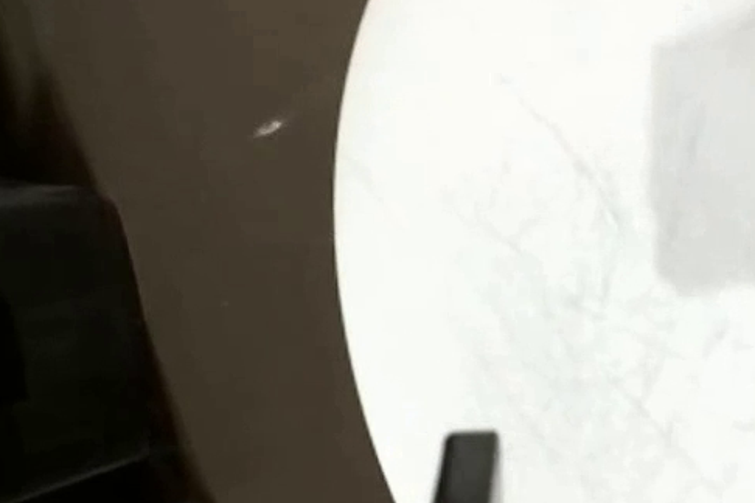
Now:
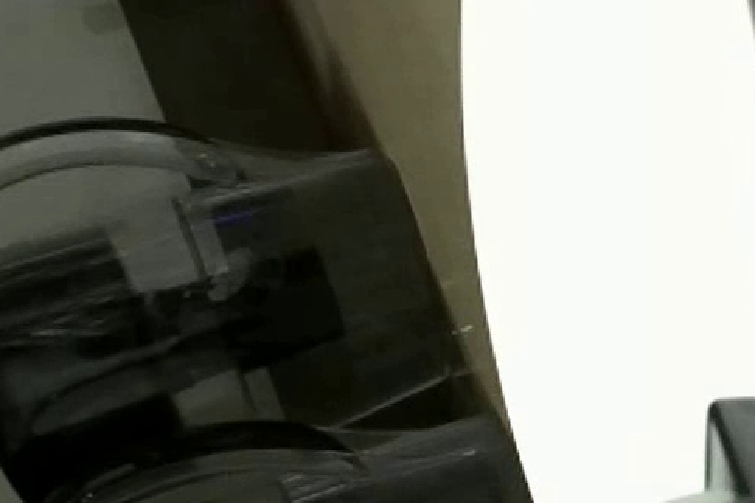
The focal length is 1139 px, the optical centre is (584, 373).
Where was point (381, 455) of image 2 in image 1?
out of view
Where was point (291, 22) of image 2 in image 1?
out of view
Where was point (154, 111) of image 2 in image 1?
out of view
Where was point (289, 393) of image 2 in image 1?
out of view
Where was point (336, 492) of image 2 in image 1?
out of view
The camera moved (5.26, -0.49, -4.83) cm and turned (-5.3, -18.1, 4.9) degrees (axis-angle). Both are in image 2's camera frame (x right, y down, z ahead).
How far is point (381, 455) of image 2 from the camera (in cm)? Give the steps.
Match in image 1: out of view, so can't triangulate
Estimated depth ≈ 60.9 cm
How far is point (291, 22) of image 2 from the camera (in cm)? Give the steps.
Match in image 1: out of view, so can't triangulate
Estimated depth ≈ 81.3 cm
